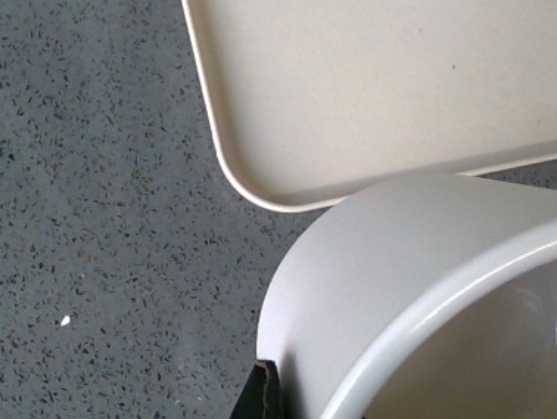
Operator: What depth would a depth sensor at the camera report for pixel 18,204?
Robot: 9.9 in
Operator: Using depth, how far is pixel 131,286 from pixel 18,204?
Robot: 2.4 in
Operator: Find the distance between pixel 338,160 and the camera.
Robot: 11.4 in
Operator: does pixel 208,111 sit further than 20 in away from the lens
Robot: nope
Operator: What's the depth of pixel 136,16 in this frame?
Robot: 11.2 in
